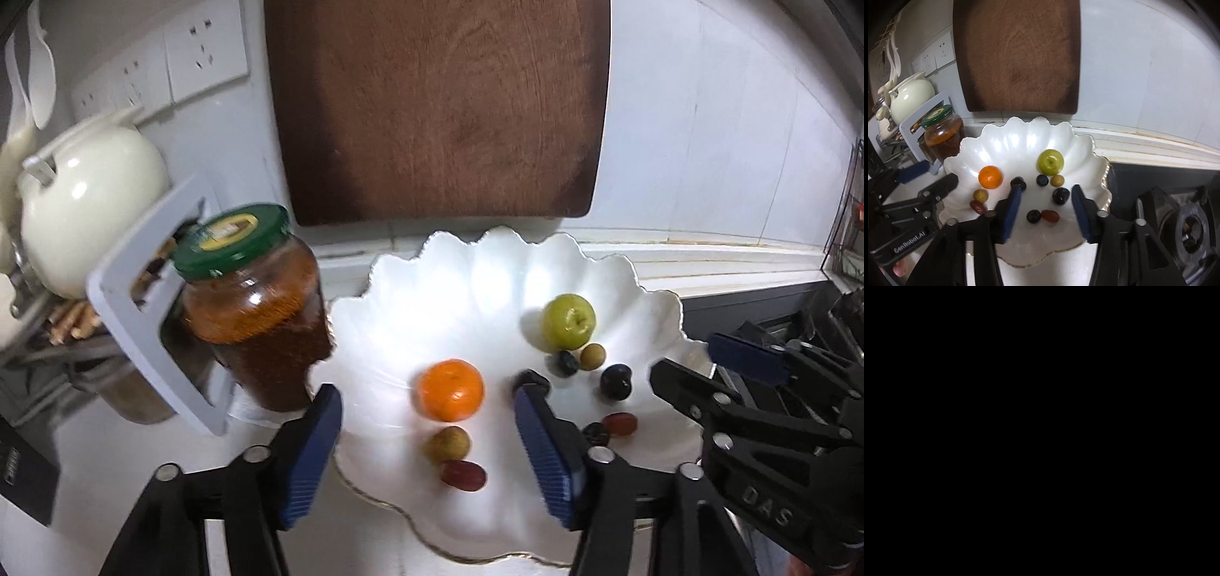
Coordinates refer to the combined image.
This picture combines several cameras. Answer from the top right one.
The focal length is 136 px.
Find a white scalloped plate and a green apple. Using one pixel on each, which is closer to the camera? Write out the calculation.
White scalloped plate: at (1021, 141), depth ≈ 30.2 cm
Green apple: at (1050, 162), depth ≈ 22.8 cm
Comparison: 22.8 < 30.2
Answer: green apple
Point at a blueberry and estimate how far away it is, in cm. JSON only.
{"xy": [1042, 180], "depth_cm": 23.0}
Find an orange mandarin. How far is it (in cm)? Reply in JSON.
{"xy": [990, 177], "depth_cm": 21.9}
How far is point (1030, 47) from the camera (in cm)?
17.9
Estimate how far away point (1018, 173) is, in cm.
26.1
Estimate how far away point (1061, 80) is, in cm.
21.1
